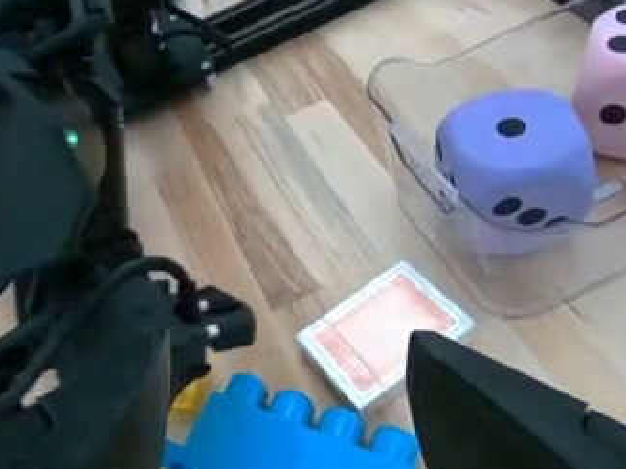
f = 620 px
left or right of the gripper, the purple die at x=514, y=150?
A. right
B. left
A.

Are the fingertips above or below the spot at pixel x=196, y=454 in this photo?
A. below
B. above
B.

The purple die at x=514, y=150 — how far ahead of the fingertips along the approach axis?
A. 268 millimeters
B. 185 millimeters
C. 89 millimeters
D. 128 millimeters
A.

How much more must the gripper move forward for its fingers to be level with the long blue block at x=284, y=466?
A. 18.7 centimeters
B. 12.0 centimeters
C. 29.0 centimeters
A.

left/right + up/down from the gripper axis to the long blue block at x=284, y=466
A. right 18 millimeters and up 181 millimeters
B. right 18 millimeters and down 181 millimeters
B.

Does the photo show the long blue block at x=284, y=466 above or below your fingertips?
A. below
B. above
A.

